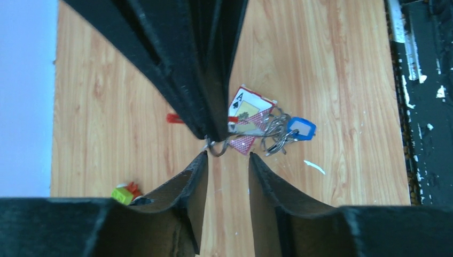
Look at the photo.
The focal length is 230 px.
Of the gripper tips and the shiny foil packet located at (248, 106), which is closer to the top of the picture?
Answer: The shiny foil packet located at (248, 106) is nearer the top of the picture than the gripper tips.
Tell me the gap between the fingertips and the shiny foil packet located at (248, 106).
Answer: It's 8.5 in.
